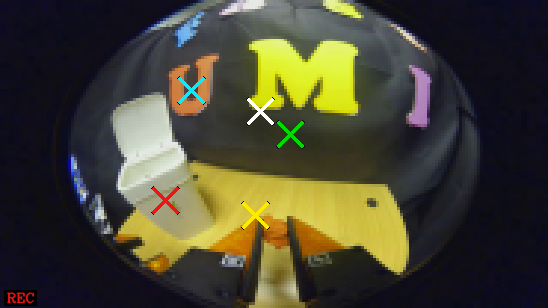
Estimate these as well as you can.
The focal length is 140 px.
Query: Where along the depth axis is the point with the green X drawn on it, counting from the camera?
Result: 0.476 meters
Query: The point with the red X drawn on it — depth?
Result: 0.225 meters
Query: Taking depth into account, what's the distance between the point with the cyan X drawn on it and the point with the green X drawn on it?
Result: 0.504 meters
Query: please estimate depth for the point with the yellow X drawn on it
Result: 0.437 meters
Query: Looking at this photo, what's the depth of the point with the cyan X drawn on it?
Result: 0.461 meters
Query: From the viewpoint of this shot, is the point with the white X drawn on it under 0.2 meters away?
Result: no
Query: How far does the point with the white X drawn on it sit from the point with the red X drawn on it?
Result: 0.425 meters
